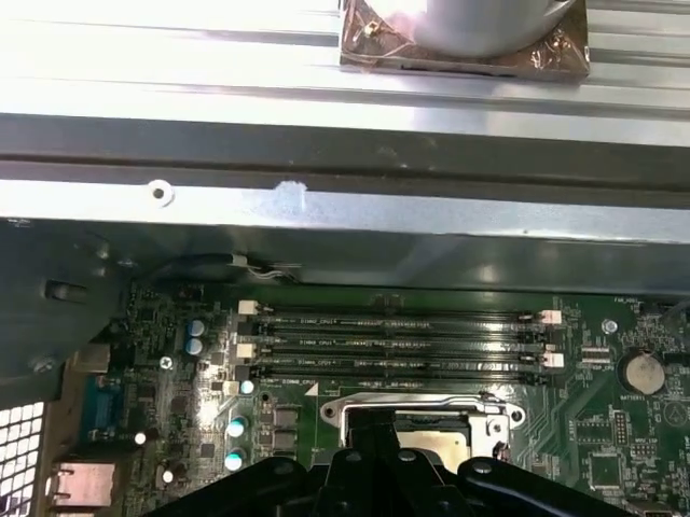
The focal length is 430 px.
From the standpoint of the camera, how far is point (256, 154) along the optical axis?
7.5 centimetres

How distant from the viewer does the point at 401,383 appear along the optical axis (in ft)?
0.703

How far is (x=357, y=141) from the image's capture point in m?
0.076

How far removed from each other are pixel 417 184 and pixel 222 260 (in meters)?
0.112

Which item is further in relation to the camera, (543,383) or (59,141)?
(543,383)

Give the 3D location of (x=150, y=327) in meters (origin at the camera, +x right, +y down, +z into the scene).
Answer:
(-0.097, 0.033, 0.215)

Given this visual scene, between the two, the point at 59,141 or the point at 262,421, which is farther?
the point at 262,421

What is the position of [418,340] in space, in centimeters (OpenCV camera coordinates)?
(3.9, 4.0, 21.8)

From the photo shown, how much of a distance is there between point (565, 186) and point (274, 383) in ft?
0.562

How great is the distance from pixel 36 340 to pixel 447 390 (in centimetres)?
17.5

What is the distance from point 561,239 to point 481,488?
64 millimetres

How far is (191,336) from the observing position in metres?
0.212

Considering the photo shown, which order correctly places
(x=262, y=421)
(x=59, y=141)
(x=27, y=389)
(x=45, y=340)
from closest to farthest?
(x=59, y=141) → (x=45, y=340) → (x=27, y=389) → (x=262, y=421)

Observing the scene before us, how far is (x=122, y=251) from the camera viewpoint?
0.506 ft

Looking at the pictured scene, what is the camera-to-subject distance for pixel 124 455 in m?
0.188

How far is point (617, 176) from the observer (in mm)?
77

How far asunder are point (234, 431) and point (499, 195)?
0.173 m

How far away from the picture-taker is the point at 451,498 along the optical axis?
9.0 centimetres

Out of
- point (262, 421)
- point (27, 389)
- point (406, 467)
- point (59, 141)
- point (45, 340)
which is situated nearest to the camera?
point (59, 141)

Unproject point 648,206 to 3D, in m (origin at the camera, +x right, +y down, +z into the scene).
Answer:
(0.056, -0.010, 0.077)

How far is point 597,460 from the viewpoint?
0.213 meters

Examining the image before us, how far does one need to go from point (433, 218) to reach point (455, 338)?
0.156 m

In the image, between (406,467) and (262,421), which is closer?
(406,467)
